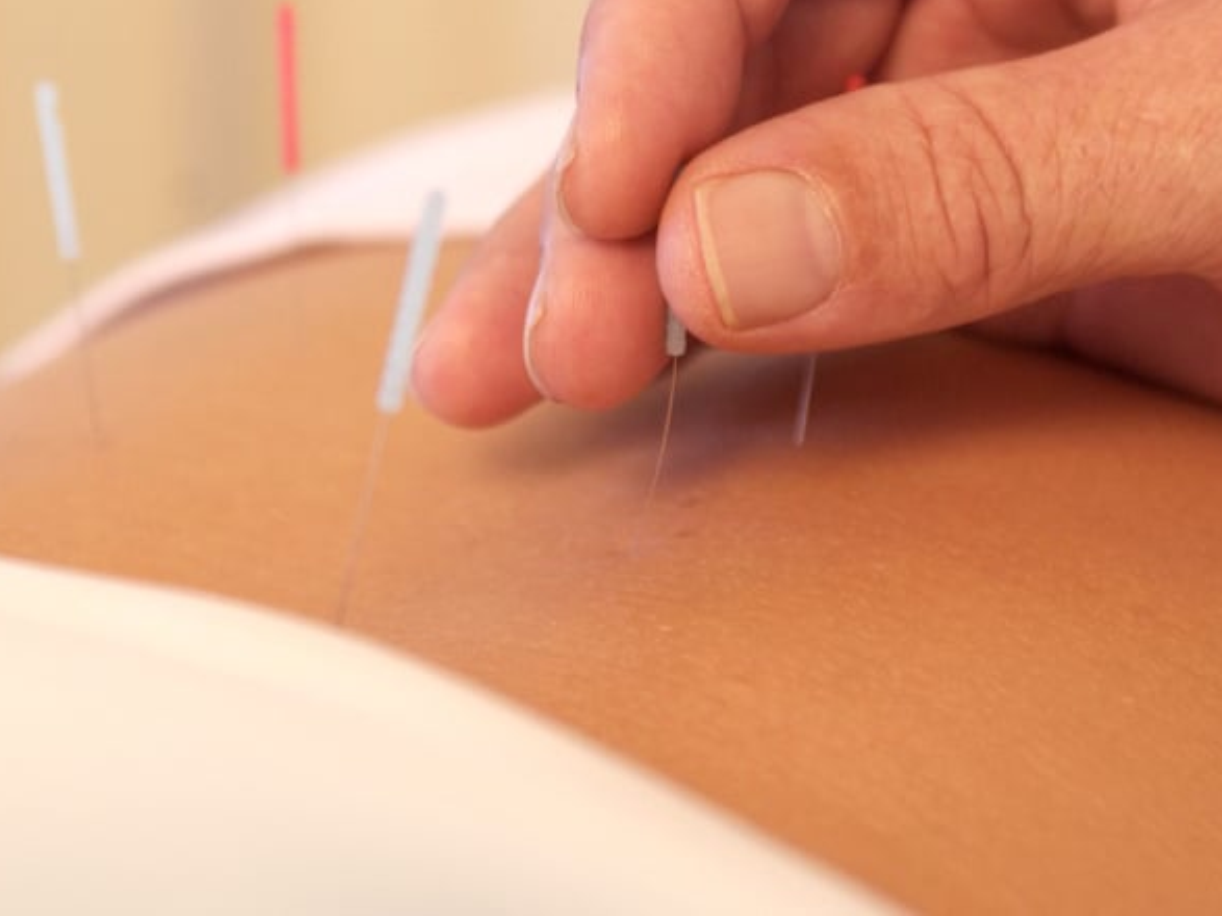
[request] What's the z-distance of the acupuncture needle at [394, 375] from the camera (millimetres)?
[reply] 306 mm
